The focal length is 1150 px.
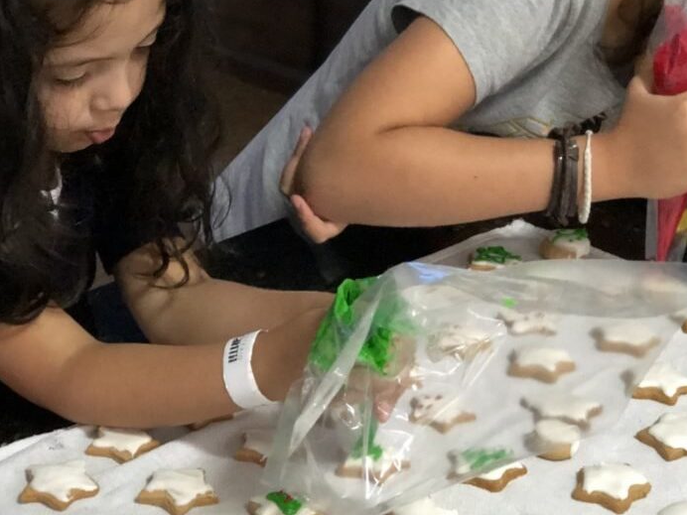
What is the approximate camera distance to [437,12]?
0.93m

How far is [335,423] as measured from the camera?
0.70 m

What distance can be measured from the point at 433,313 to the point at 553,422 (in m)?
0.10

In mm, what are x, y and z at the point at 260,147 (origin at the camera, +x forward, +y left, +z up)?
(1226, 88, 118)

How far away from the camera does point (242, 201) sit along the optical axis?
3.94 ft

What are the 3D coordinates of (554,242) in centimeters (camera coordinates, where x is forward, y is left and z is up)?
(107, -20, 1)

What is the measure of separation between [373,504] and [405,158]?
340mm

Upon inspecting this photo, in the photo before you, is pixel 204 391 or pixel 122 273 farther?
pixel 122 273

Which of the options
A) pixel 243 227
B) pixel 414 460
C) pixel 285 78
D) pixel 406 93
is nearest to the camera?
pixel 414 460

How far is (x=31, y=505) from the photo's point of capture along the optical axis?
29.8 inches

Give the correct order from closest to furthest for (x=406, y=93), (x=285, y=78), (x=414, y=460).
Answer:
(x=414, y=460) < (x=406, y=93) < (x=285, y=78)

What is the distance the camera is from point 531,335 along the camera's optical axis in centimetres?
70

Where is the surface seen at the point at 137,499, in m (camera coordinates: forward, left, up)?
(0.76, 0.14, -0.16)

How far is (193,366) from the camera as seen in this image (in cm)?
81

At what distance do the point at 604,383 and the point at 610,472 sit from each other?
75mm

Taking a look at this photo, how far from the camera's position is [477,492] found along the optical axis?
76 cm

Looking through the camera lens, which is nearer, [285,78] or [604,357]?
[604,357]

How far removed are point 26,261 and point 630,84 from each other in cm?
50

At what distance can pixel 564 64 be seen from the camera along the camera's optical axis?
40.5 inches

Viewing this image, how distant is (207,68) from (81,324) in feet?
0.81

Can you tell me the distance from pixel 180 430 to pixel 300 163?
31 cm

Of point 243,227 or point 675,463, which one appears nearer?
point 675,463

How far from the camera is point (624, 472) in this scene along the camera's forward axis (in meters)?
0.76
